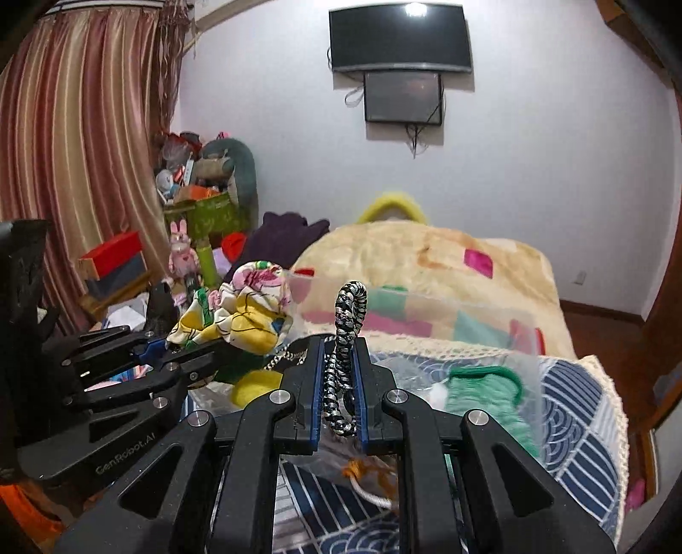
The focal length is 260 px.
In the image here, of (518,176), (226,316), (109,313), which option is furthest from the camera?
(518,176)

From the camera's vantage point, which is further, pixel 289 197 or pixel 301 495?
pixel 289 197

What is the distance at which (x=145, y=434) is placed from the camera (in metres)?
0.064

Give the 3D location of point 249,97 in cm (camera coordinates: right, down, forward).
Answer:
(-55.0, -120.9, 134.4)

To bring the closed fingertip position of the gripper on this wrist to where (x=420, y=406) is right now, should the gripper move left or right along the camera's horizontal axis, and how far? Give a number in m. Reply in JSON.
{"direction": "right", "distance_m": 0.025}

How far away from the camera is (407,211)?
4.532 ft

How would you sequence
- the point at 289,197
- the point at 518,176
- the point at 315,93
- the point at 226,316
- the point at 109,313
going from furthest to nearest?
1. the point at 289,197
2. the point at 315,93
3. the point at 518,176
4. the point at 109,313
5. the point at 226,316

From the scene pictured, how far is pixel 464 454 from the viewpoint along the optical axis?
0.057 metres

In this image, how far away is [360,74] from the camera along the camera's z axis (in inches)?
42.77

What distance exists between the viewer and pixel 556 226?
42.20 inches

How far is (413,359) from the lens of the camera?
0.251m

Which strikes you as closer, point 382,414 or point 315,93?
point 382,414

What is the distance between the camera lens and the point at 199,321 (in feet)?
0.449

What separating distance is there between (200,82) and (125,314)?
5.851 feet

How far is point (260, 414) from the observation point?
68 millimetres

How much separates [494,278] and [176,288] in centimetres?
112.2

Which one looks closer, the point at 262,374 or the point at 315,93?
the point at 262,374

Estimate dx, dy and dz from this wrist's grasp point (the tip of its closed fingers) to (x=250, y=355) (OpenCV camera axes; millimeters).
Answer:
(-54, 10, 30)

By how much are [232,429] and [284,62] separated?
1780 mm

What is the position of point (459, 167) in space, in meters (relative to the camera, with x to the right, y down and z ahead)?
(0.659, -0.606, 1.173)

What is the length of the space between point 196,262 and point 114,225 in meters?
0.981

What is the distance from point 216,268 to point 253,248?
0.365 meters

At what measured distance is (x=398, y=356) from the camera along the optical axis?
0.832ft

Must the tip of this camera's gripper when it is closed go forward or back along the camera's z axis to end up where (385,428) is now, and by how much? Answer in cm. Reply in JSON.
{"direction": "back", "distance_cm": 6.2}

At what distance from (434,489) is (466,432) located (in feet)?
0.083

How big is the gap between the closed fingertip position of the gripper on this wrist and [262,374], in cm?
5.9

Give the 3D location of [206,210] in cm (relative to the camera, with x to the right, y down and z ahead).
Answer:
(-73.9, -41.9, 136.3)
